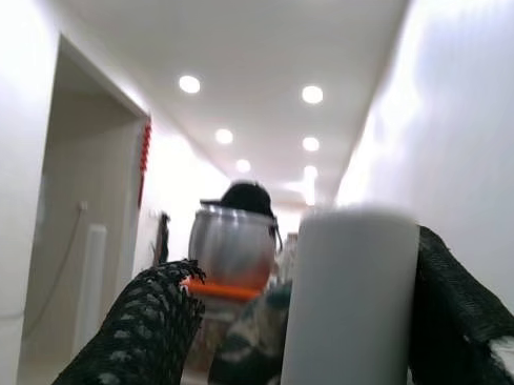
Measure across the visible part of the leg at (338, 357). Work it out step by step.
Actual span ≈ 2.5 cm
Edge pixels: (284, 353), (407, 363)
Apparent span = √((407 − 284)² + (363 − 353)²) = 123 px
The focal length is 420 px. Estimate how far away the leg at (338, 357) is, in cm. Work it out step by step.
Depth = focal length × actual span ÷ apparent span = 420 × 2.5 ÷ 123 = 8.5 cm
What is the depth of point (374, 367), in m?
0.080
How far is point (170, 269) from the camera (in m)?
0.092
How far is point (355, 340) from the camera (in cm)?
7.9
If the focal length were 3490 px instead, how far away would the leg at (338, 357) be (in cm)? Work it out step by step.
Depth = focal length × actual span ÷ apparent span = 3490 × 2.5 ÷ 123 = 70.9 cm
